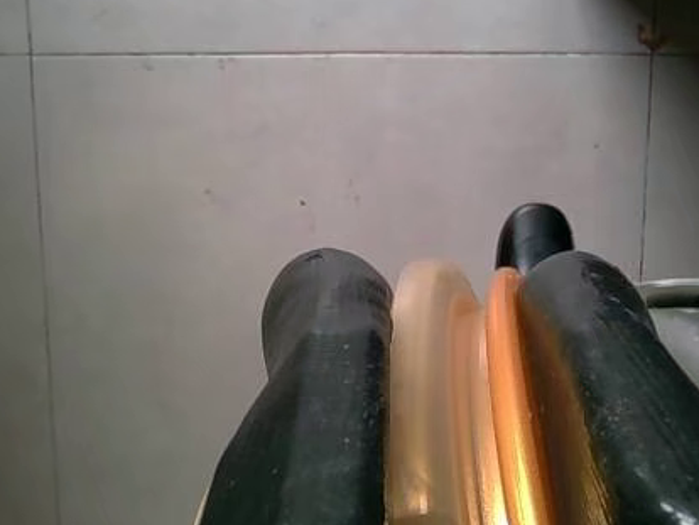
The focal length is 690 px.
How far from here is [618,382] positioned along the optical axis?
65 millimetres

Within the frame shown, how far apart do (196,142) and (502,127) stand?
29.8cm

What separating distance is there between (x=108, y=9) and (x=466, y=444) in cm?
69.7

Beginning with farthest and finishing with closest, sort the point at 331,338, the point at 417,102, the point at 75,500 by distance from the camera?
the point at 75,500 → the point at 417,102 → the point at 331,338

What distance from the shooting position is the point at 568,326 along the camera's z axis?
3.12 inches

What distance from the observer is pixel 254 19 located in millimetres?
660

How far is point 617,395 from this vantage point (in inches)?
2.49

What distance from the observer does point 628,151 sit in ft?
2.052

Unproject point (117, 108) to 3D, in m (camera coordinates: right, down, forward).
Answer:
(-0.228, -0.151, 0.691)

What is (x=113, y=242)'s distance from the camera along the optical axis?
0.710 metres

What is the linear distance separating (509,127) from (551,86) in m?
0.054

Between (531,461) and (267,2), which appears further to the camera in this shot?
(267,2)

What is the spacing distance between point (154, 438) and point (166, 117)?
0.332 metres

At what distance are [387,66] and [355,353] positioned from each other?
0.608 m

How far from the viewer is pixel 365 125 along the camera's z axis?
2.158 feet

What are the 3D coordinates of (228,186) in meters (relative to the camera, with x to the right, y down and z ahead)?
(-0.119, -0.075, 0.686)

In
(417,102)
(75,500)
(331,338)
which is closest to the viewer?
(331,338)

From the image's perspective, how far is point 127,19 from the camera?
2.221ft

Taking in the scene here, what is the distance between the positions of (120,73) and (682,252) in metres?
0.573

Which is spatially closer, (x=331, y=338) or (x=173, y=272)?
(x=331, y=338)

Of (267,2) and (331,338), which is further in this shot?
(267,2)

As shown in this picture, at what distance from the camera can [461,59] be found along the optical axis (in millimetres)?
636

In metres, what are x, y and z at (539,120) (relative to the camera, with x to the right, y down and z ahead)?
(0.179, -0.134, 0.633)
